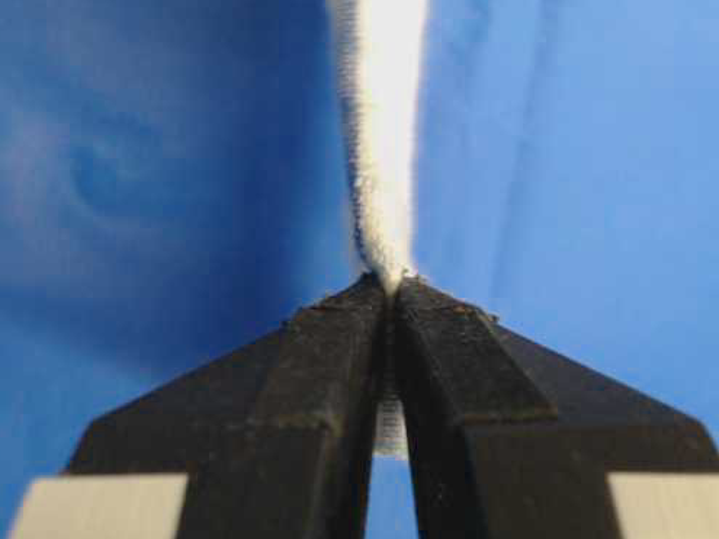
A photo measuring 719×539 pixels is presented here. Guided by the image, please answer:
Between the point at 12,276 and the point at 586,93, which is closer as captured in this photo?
the point at 12,276

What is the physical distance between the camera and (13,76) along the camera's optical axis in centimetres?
29.9

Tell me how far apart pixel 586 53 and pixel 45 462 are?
0.254m

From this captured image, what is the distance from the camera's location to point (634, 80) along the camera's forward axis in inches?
14.80

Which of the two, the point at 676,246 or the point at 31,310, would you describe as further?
the point at 676,246

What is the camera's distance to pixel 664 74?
38.1 centimetres

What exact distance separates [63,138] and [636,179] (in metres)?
0.218

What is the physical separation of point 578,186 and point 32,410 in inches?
8.41

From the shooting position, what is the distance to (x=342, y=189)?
32.7 cm

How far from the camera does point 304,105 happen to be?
329mm

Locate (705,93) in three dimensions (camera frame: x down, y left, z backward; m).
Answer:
(-0.073, -0.144, -0.386)

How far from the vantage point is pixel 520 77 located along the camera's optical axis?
14.11 inches

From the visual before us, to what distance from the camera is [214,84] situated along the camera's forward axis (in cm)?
32.0

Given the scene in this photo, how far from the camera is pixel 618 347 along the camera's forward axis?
0.356 metres

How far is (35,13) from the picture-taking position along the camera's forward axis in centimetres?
30.4

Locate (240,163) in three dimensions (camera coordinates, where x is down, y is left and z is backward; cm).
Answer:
(-3.7, 4.1, -31.8)

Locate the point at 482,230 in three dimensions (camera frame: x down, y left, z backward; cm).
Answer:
(-1.5, -4.6, -34.2)

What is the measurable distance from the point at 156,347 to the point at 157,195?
51 mm

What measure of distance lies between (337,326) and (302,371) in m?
0.020

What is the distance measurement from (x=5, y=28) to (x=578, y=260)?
0.220 meters

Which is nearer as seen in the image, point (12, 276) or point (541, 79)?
point (12, 276)
